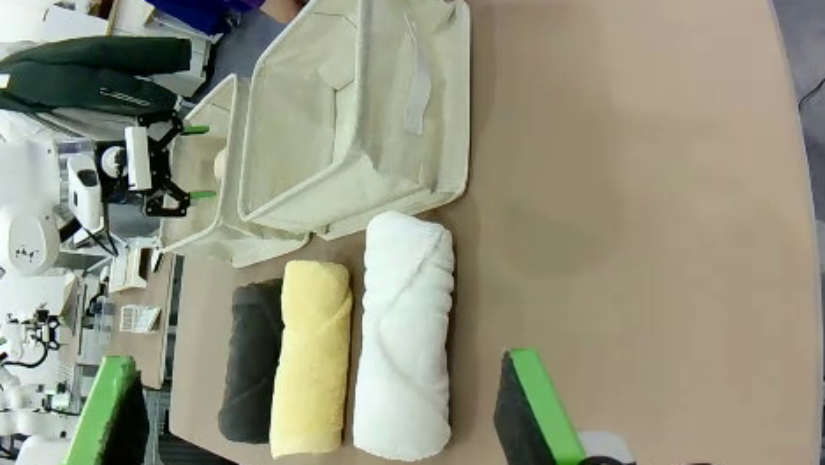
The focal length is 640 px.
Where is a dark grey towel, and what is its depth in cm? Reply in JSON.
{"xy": [257, 319], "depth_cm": 81.4}
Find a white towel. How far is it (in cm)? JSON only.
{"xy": [410, 261], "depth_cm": 54.5}
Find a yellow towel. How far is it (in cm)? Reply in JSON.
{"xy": [308, 398], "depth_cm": 66.4}
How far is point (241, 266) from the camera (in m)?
1.03
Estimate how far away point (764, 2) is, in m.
0.34
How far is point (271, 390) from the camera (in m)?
0.80
